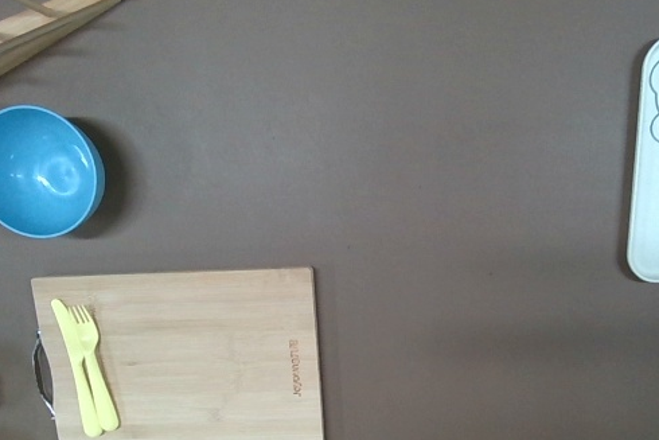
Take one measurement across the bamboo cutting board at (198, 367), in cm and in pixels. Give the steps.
True span ≈ 32.8 cm
Endpoints: (51, 373), (318, 363)
Apparent span = sqrt((318 - 51)^2 + (373 - 363)^2) = 267 px
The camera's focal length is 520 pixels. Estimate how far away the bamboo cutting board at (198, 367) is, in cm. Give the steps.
Depth = focal length * true span / apparent span = 520 * 32.8 / 267 = 63.9 cm
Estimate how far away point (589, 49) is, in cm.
55.8
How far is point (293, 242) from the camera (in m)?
0.603
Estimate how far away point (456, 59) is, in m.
0.562
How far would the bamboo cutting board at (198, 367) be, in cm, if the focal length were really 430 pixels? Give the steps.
Depth = focal length * true span / apparent span = 430 * 32.8 / 267 = 52.8 cm
